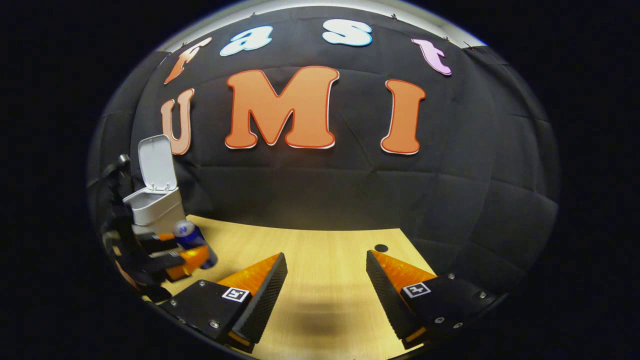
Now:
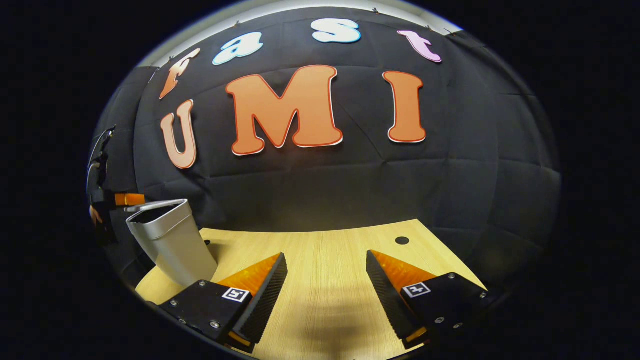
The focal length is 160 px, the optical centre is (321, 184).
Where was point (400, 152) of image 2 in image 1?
[390, 162]
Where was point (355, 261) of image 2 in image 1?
[335, 263]
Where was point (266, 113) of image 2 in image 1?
[263, 109]
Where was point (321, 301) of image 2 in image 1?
[292, 298]
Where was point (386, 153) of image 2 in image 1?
[376, 161]
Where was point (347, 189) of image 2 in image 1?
[332, 192]
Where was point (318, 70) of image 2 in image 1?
[321, 72]
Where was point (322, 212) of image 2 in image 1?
[305, 212]
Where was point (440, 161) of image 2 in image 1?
[430, 175]
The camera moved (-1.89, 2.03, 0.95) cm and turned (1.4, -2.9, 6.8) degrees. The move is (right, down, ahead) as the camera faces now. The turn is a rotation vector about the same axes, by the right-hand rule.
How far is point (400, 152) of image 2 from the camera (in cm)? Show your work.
Match in image 1: (390, 162)
Lens distortion: too large to triangulate
Depth ≈ 51.2 cm
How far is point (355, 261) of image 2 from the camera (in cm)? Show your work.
Match in image 1: (335, 263)
Lens distortion: too large to triangulate
Depth ≈ 45.2 cm
